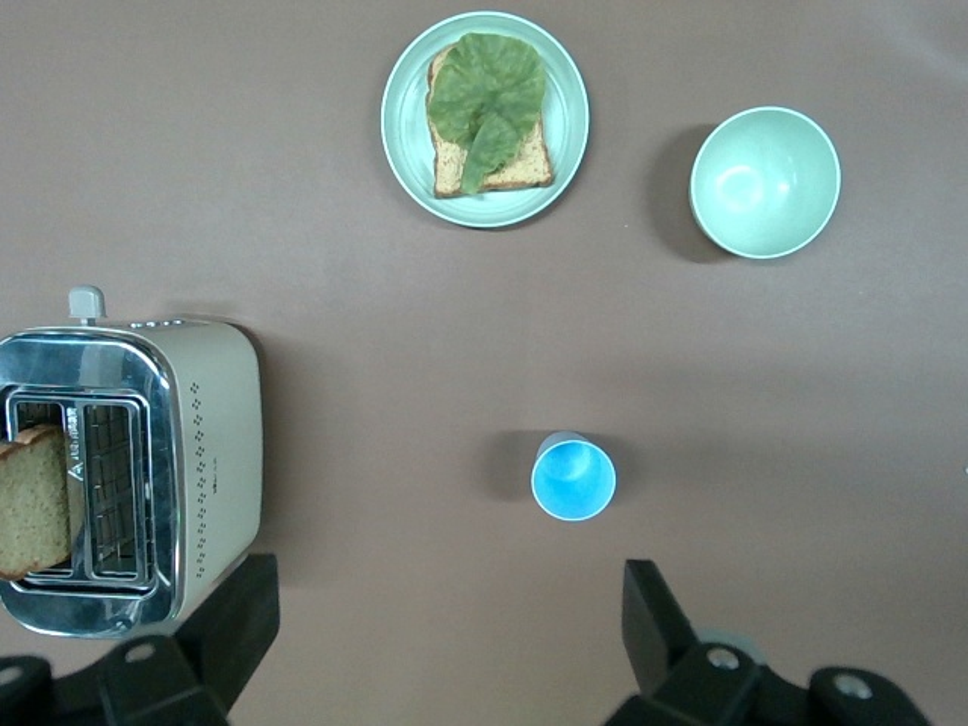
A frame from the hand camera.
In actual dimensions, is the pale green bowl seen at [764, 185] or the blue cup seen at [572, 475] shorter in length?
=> blue cup
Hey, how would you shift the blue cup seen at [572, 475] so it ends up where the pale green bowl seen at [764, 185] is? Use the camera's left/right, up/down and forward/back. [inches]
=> right by 7.2 / up by 11.5 / back by 1.6
